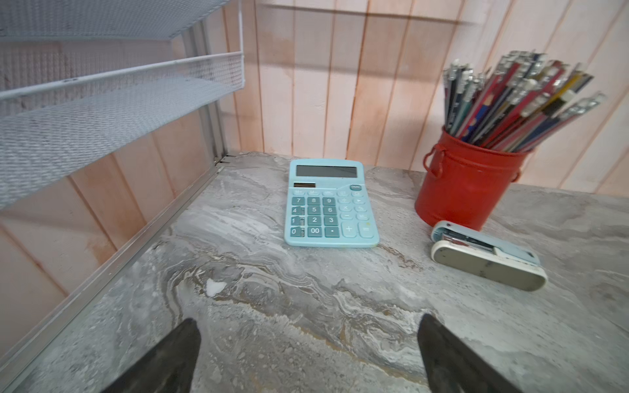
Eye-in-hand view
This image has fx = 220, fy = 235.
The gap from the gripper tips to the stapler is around 23.0 centimeters.
